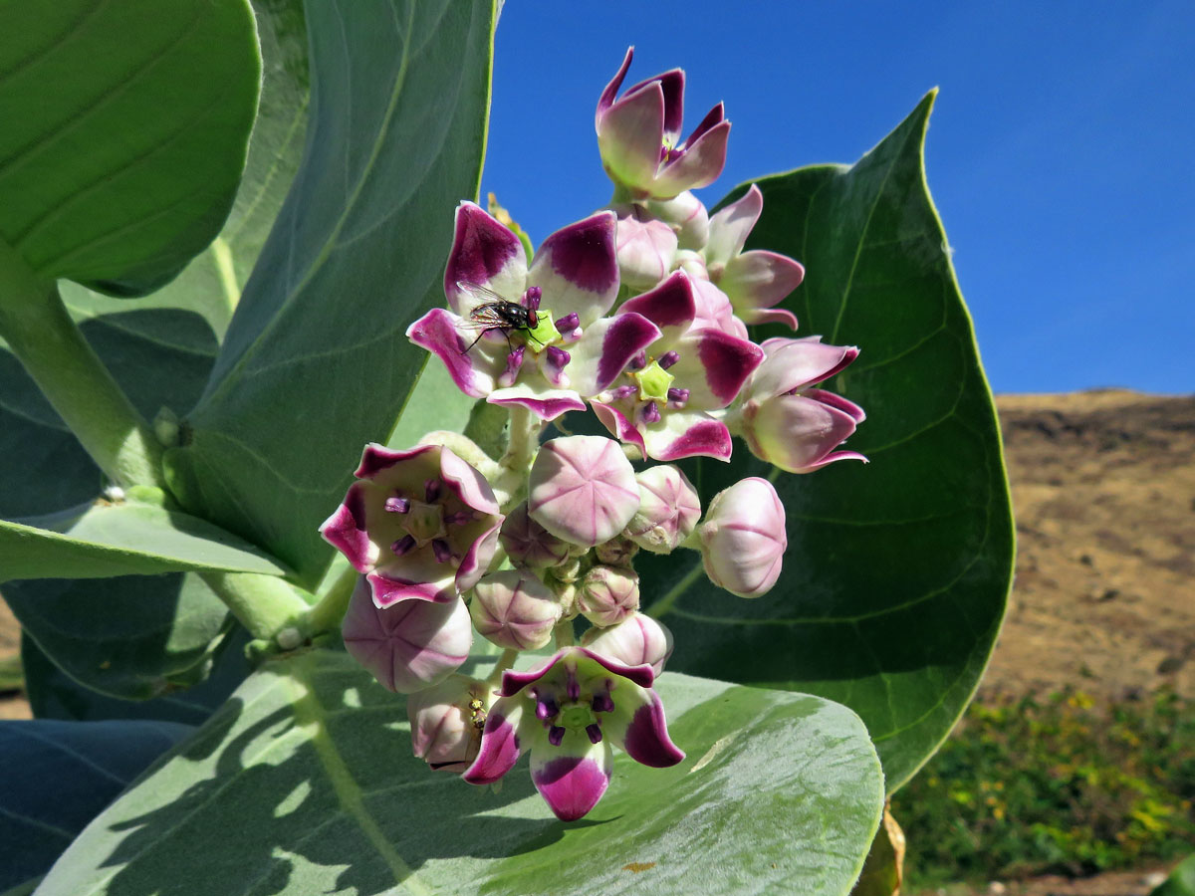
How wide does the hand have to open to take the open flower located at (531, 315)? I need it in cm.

2.5 centimeters

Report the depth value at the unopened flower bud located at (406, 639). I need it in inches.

5.8 inches

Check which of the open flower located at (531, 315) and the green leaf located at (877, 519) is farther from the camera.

the green leaf

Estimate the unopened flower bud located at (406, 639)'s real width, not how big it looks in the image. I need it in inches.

0.5 inches

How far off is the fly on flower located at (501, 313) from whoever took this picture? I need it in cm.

16.0 centimeters

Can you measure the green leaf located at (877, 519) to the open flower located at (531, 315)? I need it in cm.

6.3 centimeters

